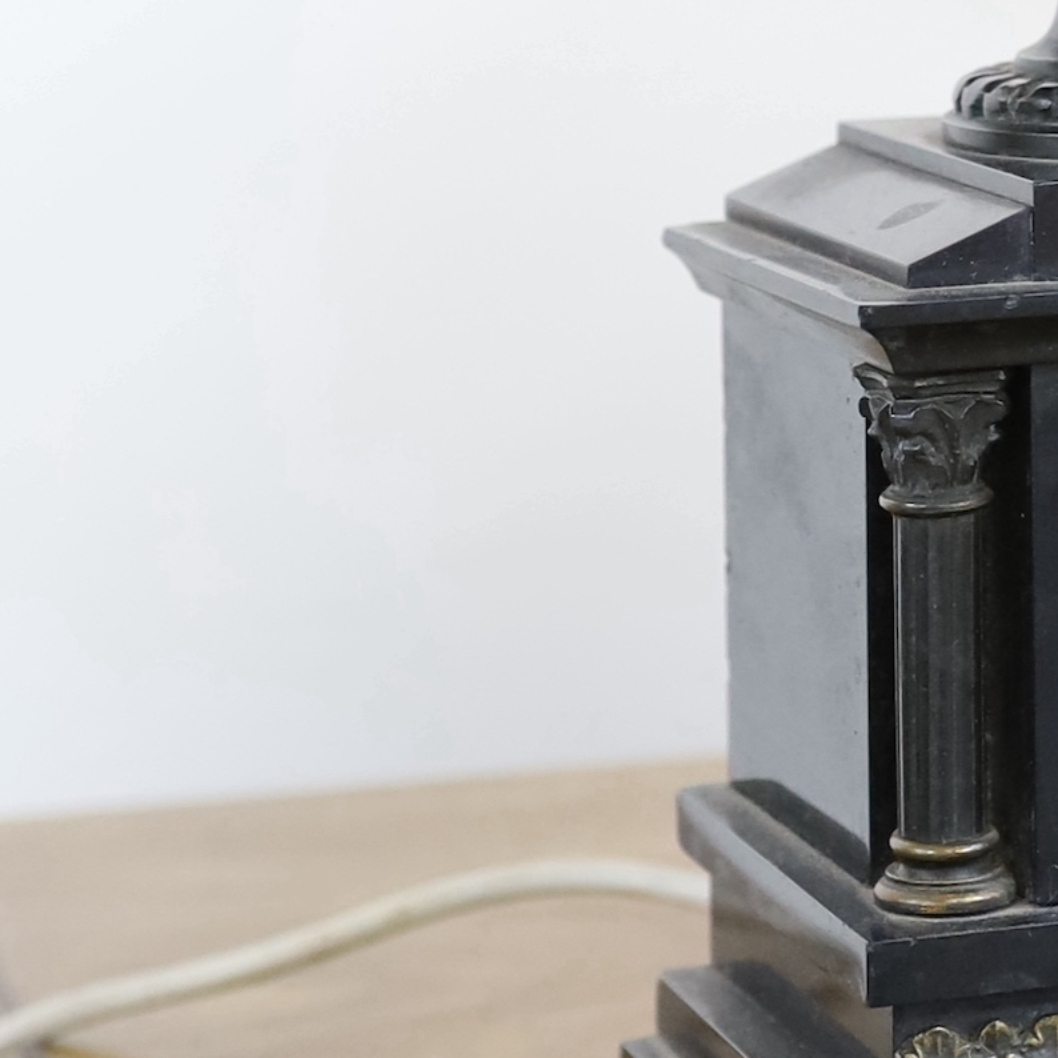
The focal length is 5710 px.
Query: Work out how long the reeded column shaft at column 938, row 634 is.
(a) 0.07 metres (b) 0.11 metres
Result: (a)
